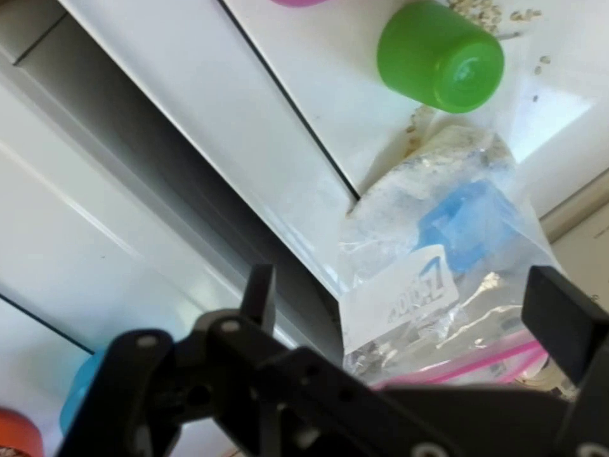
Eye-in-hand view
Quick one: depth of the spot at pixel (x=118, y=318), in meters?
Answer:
Maybe 0.444 m.
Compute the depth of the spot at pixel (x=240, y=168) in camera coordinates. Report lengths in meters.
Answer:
Looks like 0.402 m.
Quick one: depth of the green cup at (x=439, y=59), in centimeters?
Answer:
Somewhere near 31.5 cm.
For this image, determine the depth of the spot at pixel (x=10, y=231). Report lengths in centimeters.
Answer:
Roughly 37.4 cm.
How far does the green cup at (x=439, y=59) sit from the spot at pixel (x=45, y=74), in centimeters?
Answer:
It comes to 29.4 cm.
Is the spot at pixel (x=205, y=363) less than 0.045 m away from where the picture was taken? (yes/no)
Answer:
No.
